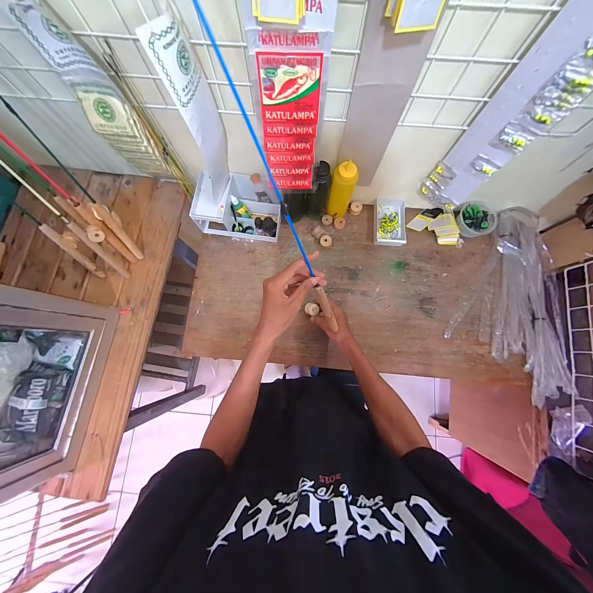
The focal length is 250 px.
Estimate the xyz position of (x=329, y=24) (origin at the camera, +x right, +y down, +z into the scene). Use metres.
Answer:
(0.044, -0.366, 0.337)

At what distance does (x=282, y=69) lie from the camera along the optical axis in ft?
1.256

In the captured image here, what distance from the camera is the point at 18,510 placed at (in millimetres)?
1020

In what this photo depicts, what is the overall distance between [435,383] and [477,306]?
2.615 ft

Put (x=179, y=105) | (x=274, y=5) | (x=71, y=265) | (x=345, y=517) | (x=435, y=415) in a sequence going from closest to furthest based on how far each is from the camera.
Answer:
1. (x=345, y=517)
2. (x=274, y=5)
3. (x=179, y=105)
4. (x=71, y=265)
5. (x=435, y=415)

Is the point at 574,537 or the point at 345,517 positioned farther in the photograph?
the point at 574,537

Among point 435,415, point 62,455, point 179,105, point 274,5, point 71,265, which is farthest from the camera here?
point 435,415

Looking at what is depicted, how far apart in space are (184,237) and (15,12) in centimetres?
67.8

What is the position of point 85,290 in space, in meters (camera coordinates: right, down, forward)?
(-0.534, -0.015, 0.632)

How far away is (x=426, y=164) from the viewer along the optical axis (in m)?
0.602

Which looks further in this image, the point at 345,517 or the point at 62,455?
the point at 62,455

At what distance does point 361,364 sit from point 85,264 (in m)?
0.666

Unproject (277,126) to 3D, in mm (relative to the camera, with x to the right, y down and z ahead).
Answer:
(-34, -311, 456)

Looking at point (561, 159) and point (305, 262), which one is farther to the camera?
point (561, 159)

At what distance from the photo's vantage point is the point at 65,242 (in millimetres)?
516

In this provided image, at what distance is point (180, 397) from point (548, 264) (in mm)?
1234

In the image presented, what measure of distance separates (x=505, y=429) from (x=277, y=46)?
3.906 ft

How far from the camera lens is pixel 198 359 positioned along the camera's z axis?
3.350ft

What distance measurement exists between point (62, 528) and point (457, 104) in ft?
6.609

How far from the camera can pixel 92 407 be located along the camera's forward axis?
56.5 cm

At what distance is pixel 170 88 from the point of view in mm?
367

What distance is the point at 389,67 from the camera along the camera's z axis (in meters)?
0.385

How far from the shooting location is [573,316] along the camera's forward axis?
2.206ft
